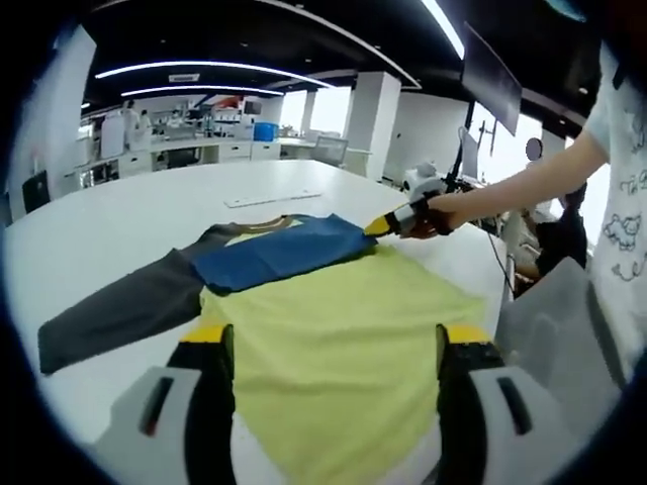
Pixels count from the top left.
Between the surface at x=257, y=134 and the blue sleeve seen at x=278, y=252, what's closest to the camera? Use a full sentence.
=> Of the surface at x=257, y=134 and the blue sleeve seen at x=278, y=252, the camera is closer to the blue sleeve seen at x=278, y=252.
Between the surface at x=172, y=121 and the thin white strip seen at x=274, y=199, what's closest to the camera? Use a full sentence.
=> Of the surface at x=172, y=121 and the thin white strip seen at x=274, y=199, the camera is closer to the thin white strip seen at x=274, y=199.
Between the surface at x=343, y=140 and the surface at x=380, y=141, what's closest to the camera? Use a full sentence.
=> Of the surface at x=343, y=140 and the surface at x=380, y=141, the camera is closer to the surface at x=343, y=140.
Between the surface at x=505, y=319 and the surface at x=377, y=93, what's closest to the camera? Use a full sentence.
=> Of the surface at x=505, y=319 and the surface at x=377, y=93, the camera is closer to the surface at x=505, y=319.
